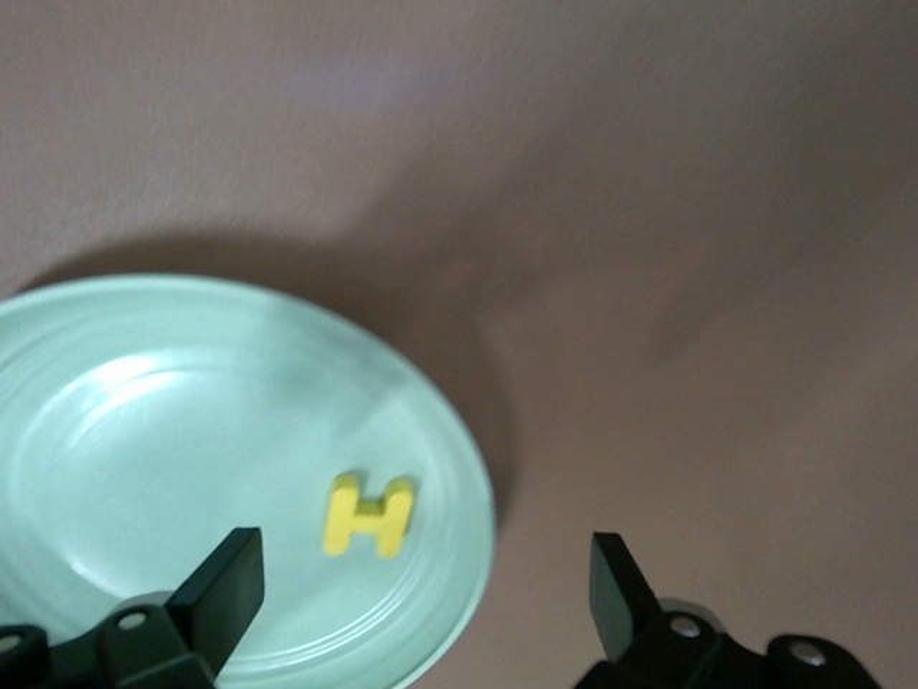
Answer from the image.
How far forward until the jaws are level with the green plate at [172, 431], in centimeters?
2.8
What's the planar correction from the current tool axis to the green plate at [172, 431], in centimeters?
left by 8.9; up by 3.2
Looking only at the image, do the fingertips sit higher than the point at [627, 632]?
yes
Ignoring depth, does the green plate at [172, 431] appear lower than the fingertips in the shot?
no
